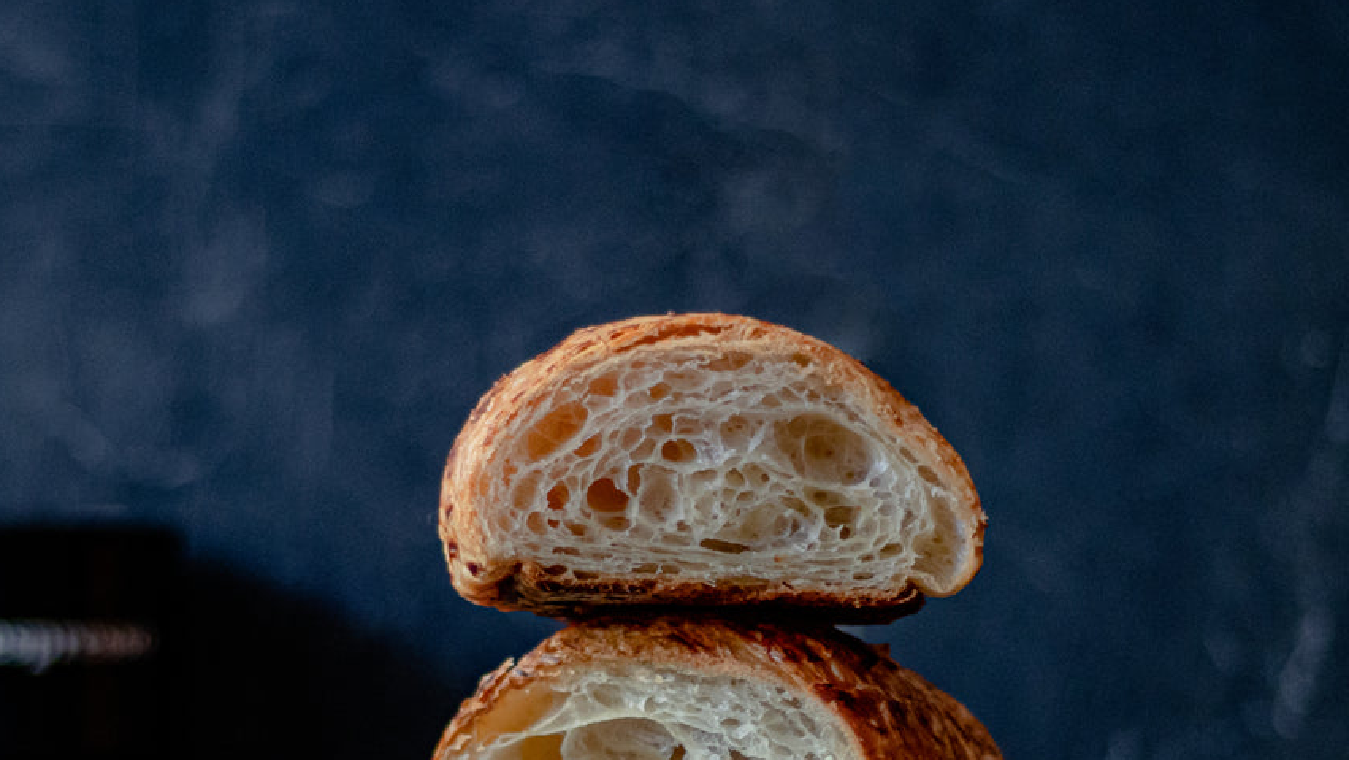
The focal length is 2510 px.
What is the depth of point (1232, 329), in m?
0.507
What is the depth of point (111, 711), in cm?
48.3
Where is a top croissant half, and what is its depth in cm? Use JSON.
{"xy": [706, 479], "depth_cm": 39.5}
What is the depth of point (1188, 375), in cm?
50.8
